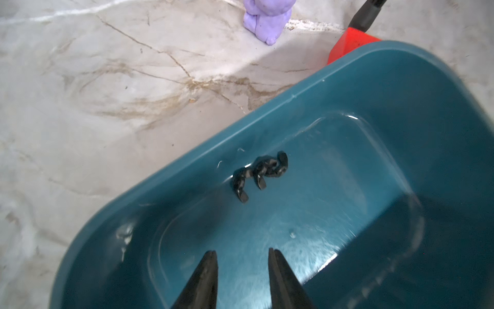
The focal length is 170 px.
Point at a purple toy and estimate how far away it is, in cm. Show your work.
Location: (266, 17)
Edges: (243, 22), (286, 22)
Span in the image = 286 - 243 = 43 px
Real span ≈ 3.8 cm
Depth = focal length · real span / span in the image = 170 · 3.8 / 43 = 15.0 cm
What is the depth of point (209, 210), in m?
0.136
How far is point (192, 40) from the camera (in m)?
0.160
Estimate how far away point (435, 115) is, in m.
0.110
